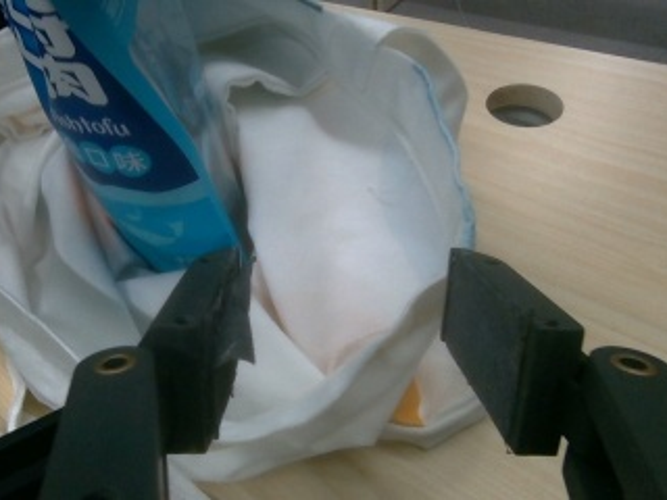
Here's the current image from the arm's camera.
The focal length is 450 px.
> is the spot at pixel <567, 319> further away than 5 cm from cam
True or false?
true
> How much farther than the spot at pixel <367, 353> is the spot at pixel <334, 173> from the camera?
7.5 cm
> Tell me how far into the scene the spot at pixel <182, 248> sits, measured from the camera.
20.7 cm
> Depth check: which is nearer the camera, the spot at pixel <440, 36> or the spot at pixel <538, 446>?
the spot at pixel <538, 446>
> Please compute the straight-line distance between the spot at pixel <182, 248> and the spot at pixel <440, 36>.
29.5 cm
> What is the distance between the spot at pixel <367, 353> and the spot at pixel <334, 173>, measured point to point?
10.2 cm
